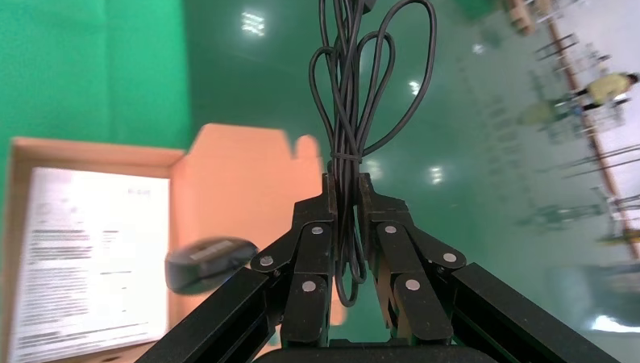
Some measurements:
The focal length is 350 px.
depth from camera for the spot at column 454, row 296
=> 9.5 centimeters
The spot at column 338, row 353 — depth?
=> 6.6 centimeters
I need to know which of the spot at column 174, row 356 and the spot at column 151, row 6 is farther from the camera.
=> The spot at column 151, row 6
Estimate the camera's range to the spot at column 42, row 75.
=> 44.0 centimeters
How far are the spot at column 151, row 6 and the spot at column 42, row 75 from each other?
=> 21.5 centimeters
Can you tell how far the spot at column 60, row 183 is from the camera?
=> 41.1 centimeters
